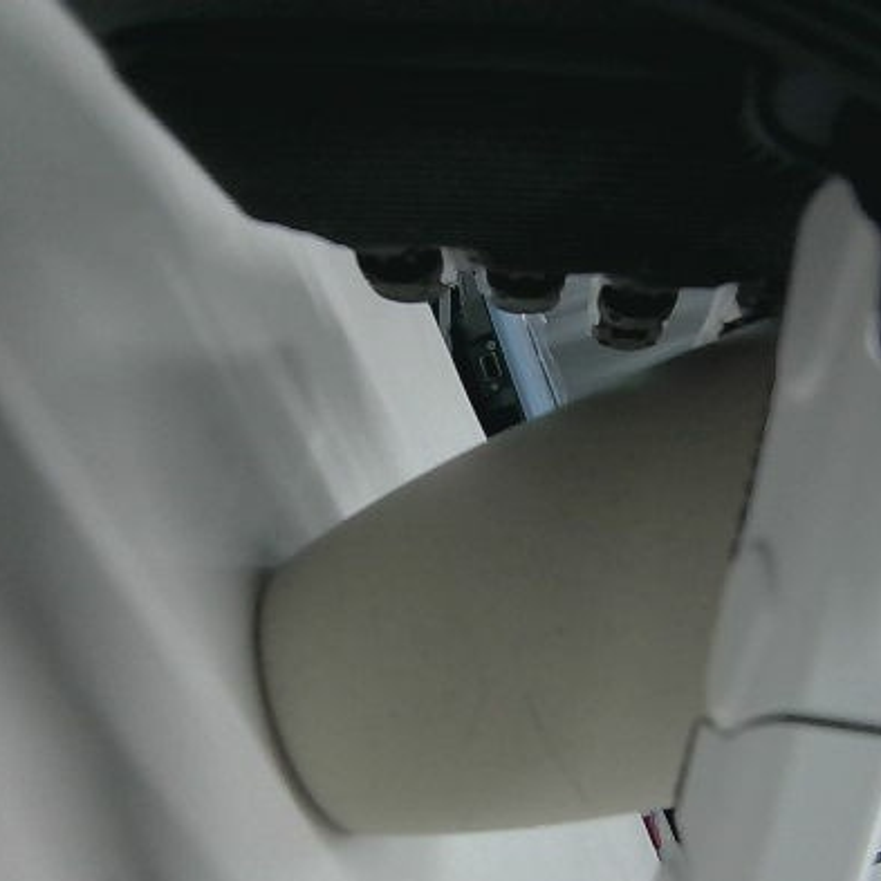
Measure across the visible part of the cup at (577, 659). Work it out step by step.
Real span ≈ 6.3 cm
Edge pixels: (483, 444), (643, 809)
Span in pixels = sqrt((643 - 483)^2 + (809 - 444)^2) = 399 px
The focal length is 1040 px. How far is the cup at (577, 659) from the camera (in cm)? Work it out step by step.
Distance from the camera = focal length * real span / span in pixels = 1040 * 6.3 / 399 = 16.4 cm
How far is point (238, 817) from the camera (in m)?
0.15
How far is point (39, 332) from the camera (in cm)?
14.1
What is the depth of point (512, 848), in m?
0.29
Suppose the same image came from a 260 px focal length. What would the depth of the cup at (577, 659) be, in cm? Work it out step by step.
Distance from the camera = focal length * real span / span in pixels = 260 * 6.3 / 399 = 4.1 cm
